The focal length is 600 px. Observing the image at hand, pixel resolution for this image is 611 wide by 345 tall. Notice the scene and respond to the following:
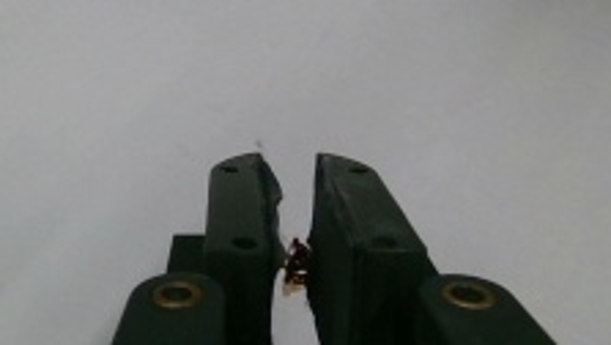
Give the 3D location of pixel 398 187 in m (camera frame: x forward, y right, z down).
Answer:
(0.168, 0.025, 0.004)

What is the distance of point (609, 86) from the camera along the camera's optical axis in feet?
0.638

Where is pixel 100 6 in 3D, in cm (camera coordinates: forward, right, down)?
(20.2, -7.1, -5.7)

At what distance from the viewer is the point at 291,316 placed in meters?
0.143

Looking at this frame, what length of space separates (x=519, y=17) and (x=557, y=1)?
0.056 ft

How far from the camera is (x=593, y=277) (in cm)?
15.7

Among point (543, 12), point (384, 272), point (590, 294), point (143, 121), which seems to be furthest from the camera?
point (543, 12)

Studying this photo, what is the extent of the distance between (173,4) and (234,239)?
0.468 ft

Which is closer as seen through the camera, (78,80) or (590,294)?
(590,294)

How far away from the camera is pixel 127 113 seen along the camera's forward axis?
7.00 inches

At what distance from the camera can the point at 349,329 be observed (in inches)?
3.21

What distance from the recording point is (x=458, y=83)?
0.191 metres

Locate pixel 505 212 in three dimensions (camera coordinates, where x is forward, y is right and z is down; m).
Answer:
(0.166, 0.053, 0.011)

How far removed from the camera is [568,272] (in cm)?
15.7

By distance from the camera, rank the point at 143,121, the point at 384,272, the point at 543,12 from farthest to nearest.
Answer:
the point at 543,12, the point at 143,121, the point at 384,272

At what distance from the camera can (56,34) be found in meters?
0.195

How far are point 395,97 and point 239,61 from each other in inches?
1.97

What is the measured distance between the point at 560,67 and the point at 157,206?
13.3 cm

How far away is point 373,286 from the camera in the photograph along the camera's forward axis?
80 millimetres

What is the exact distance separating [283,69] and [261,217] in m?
0.107

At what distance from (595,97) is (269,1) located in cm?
10.8

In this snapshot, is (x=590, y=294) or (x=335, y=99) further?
(x=335, y=99)

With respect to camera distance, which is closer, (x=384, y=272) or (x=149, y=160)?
(x=384, y=272)
